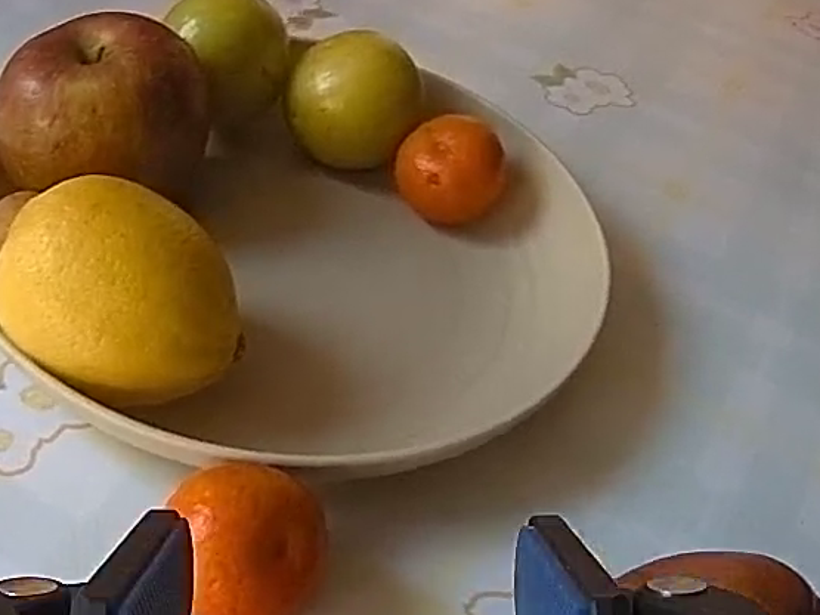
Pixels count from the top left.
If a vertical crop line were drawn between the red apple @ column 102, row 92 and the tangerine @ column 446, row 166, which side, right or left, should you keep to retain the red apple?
left

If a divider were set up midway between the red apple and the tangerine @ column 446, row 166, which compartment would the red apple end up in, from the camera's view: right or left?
left

